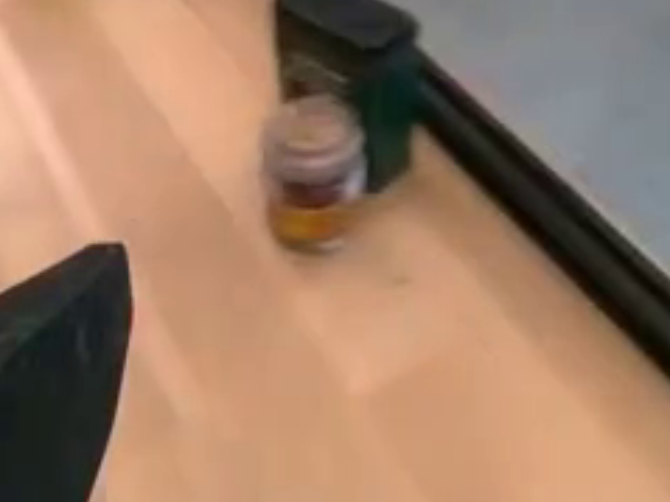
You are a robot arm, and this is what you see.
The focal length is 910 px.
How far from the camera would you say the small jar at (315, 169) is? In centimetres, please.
The small jar at (315, 169) sits about 34.9 centimetres away.

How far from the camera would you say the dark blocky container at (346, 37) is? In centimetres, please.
The dark blocky container at (346, 37) sits about 35.0 centimetres away.

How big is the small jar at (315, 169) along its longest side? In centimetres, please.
close to 6.4 centimetres

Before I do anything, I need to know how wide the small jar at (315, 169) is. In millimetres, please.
I'd estimate 39 millimetres.

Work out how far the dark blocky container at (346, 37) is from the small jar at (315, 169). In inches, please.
roughly 2.0 inches

